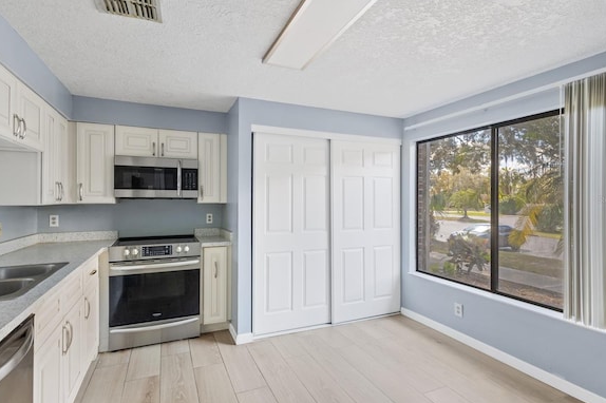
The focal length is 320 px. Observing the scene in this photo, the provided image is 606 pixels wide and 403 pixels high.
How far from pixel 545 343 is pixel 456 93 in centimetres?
223

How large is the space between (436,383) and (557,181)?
1826mm

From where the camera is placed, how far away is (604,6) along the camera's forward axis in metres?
1.68

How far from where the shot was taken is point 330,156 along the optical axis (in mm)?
3538

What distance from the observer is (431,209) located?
3.74 metres

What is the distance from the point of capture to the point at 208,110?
357 cm

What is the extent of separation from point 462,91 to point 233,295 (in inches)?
118

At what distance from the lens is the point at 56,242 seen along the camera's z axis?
3096mm

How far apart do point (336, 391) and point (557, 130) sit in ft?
8.60

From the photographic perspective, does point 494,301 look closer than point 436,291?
Yes

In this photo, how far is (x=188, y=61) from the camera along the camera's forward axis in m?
2.32

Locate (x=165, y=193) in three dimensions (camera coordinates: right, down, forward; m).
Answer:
(-1.44, -0.08, 3.28)

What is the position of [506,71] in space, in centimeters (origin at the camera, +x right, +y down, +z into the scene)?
(159, -102, 250)

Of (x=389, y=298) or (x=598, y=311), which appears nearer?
(x=598, y=311)

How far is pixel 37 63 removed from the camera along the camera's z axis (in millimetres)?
2209

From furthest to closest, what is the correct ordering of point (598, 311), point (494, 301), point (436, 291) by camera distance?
point (436, 291)
point (494, 301)
point (598, 311)

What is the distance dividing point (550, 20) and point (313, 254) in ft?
8.63

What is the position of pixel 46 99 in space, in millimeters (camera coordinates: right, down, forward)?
(-1930, -768, 2354)

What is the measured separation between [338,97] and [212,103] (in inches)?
51.6

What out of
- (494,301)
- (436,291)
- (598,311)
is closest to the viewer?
(598,311)

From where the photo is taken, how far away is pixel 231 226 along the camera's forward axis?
337cm

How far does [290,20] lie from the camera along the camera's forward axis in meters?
1.77

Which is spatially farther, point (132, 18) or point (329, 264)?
point (329, 264)
